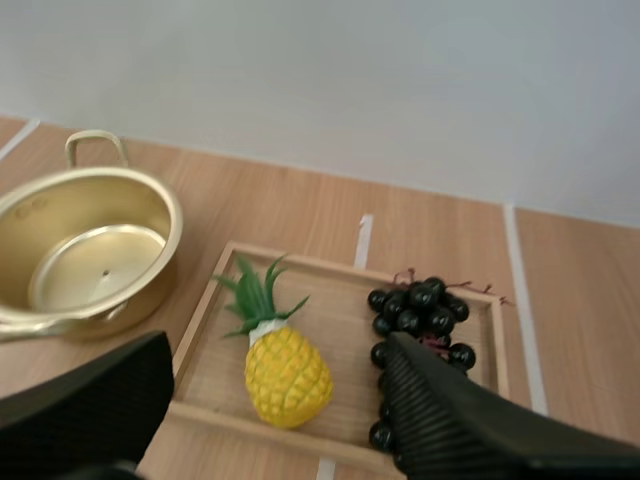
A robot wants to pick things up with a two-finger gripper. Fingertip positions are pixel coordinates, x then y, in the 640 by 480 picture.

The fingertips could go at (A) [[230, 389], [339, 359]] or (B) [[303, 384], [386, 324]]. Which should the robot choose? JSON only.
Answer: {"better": "A", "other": "finger_hits_object"}

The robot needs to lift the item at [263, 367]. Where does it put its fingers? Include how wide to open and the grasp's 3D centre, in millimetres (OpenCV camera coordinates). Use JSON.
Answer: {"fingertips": [[229, 356], [310, 327]], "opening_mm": 66, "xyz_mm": [-40, 77, 304]}

